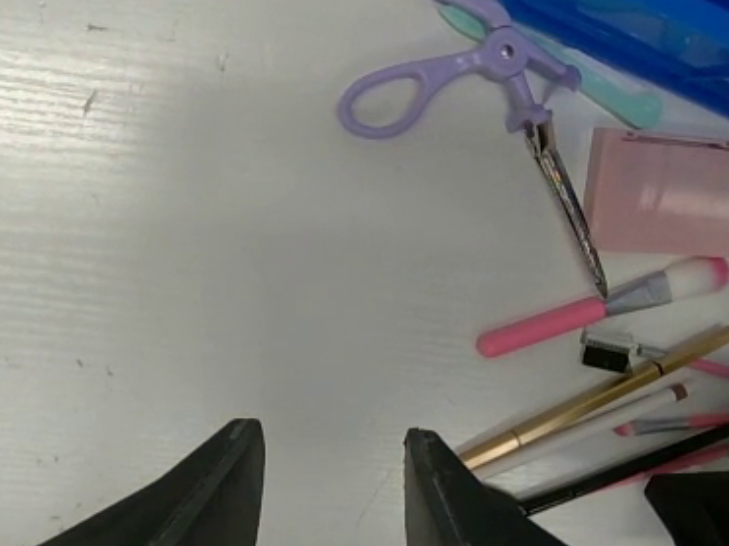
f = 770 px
<question>Less than 600 mm from the camera: is that where point (185, 99) is? Answer in JSON.</question>
<answer>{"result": true}</answer>
<question>Depth to point (18, 79), please. Give it in millimetres. Answer in JSON.</question>
<answer>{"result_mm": 279}</answer>
<question>Tell me the distance from the viewpoint to point (319, 217). Give it in millimetres. Answer in JSON.</question>
<answer>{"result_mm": 312}</answer>
<question>How far is point (460, 114) away from point (533, 101)? Give it in millimetres. Answer in JSON.</question>
<answer>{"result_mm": 31}</answer>
<question>is point (460, 114) closer than 520 mm to the camera
Answer in JSON.</question>
<answer>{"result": true}</answer>
